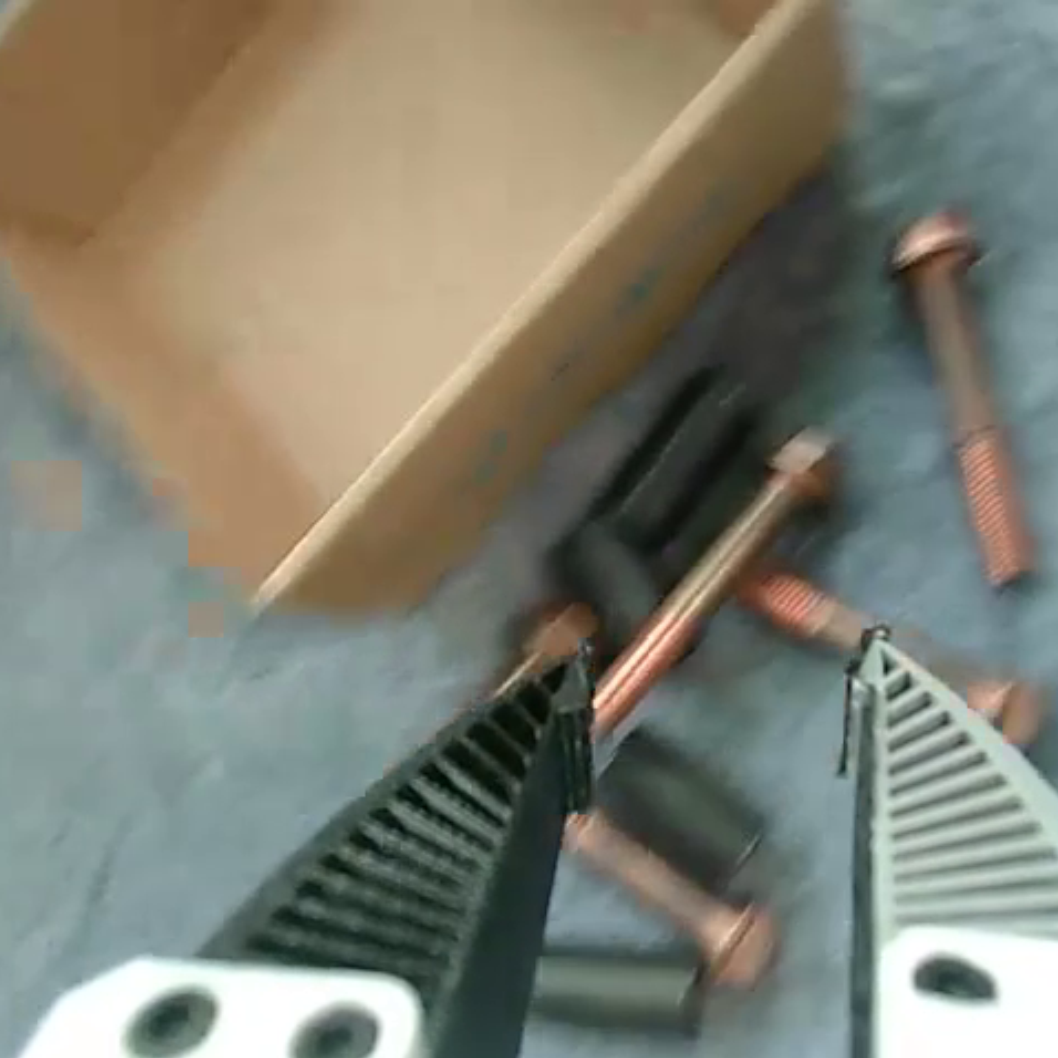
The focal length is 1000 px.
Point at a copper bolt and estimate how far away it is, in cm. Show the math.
Pixel: (937, 249)
Edge pixels: (924, 219), (1029, 569)
Size in the image = √((1029 − 924)² + (569 − 219)²) = 365 px
Physical size ≈ 7.5 cm
Depth = focal length × physical size ÷ size in the image = 1000 × 7.5 ÷ 365 = 20.5 cm
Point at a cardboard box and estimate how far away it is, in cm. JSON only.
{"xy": [346, 249], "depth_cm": 26.0}
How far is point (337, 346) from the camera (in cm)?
25.6
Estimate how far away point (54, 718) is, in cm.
26.7
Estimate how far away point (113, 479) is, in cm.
27.3
